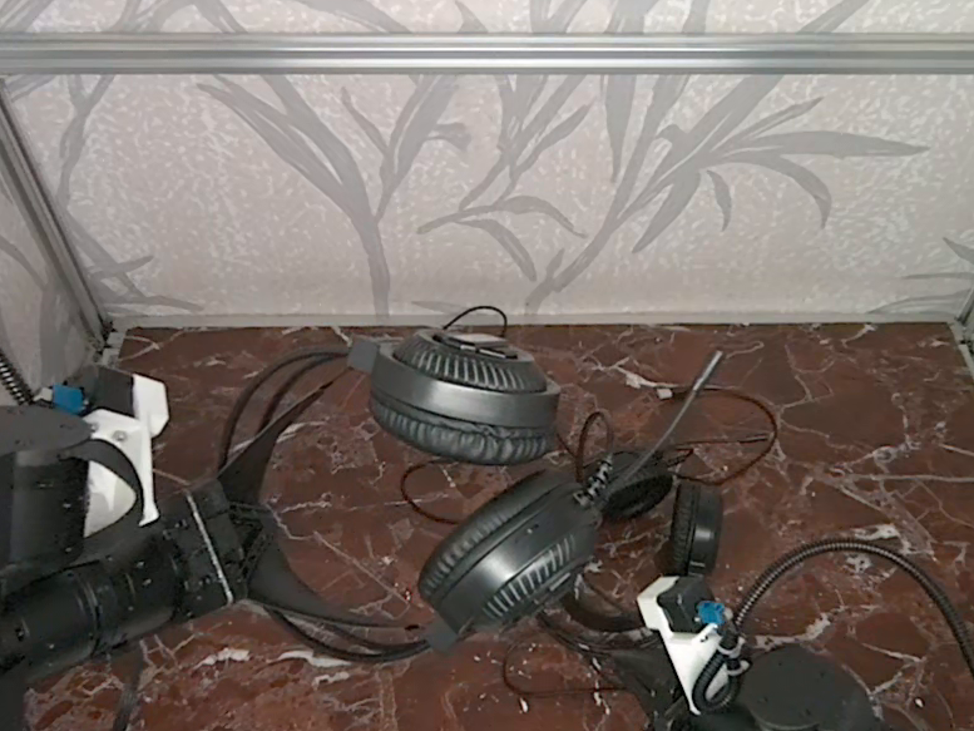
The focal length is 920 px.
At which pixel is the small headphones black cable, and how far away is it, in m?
(665, 393), 1.160 m
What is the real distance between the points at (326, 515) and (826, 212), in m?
0.722
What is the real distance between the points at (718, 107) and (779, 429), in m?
0.387
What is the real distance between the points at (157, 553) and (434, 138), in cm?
71.7
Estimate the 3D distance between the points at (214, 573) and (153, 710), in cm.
52.5
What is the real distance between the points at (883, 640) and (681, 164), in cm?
57.9
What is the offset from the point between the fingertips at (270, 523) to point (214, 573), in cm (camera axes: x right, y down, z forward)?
-0.1, 1.1, -10.9
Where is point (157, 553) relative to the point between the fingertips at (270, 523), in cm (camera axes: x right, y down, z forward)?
-3.1, 0.1, -10.7
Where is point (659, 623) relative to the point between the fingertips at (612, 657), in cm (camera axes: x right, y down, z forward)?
2.1, -5.2, -10.1
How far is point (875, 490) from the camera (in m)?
1.069
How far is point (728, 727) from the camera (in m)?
0.646
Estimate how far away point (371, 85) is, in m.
1.018
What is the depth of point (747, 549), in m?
1.021
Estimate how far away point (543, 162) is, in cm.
109.9
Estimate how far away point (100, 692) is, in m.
0.915
